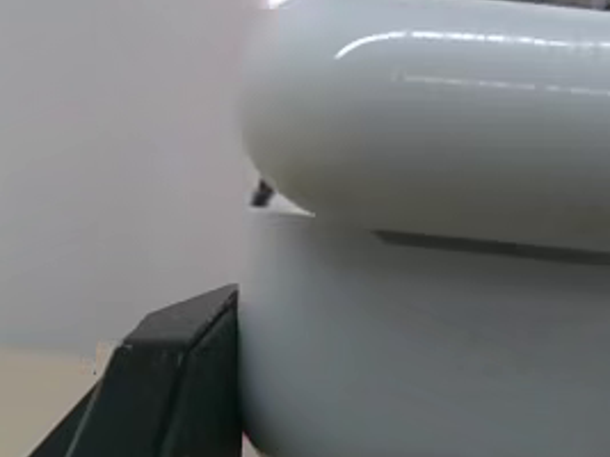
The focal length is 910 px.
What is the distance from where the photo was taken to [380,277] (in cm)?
8.8

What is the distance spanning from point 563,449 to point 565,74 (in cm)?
3.6

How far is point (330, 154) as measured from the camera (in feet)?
0.255

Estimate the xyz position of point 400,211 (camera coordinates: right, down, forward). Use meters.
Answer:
(0.009, -0.001, 0.080)

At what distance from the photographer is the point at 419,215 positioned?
0.080 metres

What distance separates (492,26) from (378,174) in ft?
0.052

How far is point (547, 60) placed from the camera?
0.074 meters

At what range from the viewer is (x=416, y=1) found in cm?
7.9

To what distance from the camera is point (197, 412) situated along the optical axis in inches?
3.15

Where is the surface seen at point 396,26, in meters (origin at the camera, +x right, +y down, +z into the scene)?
(0.008, -0.017, 0.077)

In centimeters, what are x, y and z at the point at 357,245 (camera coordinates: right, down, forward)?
(0.5, 0.2, 8.8)

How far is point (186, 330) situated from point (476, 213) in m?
0.029

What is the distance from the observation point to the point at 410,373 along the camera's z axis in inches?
3.46

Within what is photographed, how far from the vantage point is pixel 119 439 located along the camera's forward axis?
2.75 inches

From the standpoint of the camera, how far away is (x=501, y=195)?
0.076 m
